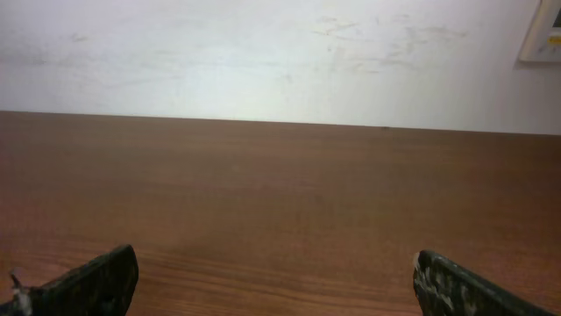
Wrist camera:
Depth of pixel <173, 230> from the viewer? About 349 mm.
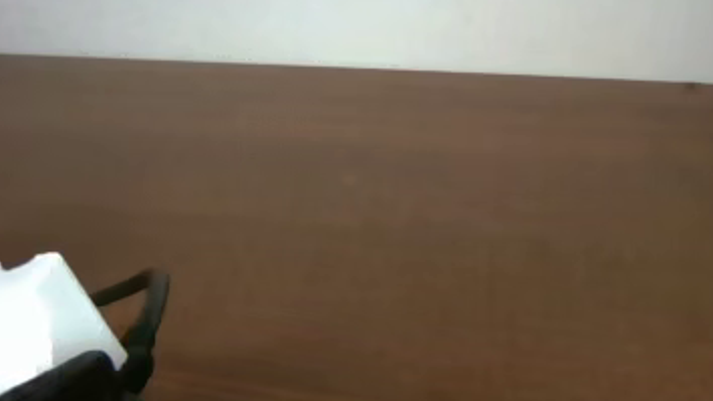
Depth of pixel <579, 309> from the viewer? About 345 mm.
